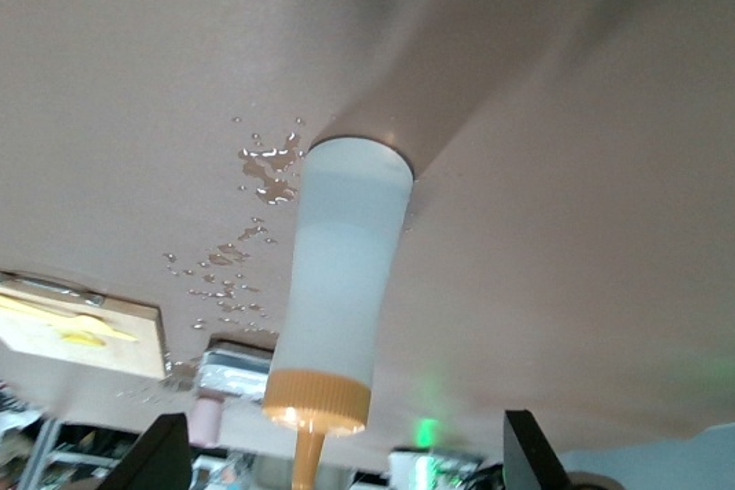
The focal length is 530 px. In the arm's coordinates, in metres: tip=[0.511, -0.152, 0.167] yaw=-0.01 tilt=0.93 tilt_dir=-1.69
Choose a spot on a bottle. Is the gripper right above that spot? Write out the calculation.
Bottle: at (340, 271)
Spot straight below the gripper: (412, 37)
Offset right in the picture ≈ -0.023 m
Offset up in the picture ≈ -0.083 m
Picture right, in the arm's axes = (cos(yaw), sin(yaw)) = (cos(-0.01), sin(-0.01)) = (1.000, -0.010)
Picture up, in the arm's axes = (-sin(yaw), cos(yaw)) = (0.010, 1.000)
Move = offset right × picture right + offset up × picture up = -0.023 × (1.000, -0.010) + (-0.083) × (0.010, 1.000) = (-0.024, -0.083) m
New position = tip + move = (0.511, -0.152) + (-0.024, -0.083) = (0.487, -0.235) m
Distance to move = √((-0.024)² + (-0.083)²) = 0.086 m
Lined up (within 0.02 m)? 0.086 ≥ 0.02, so no
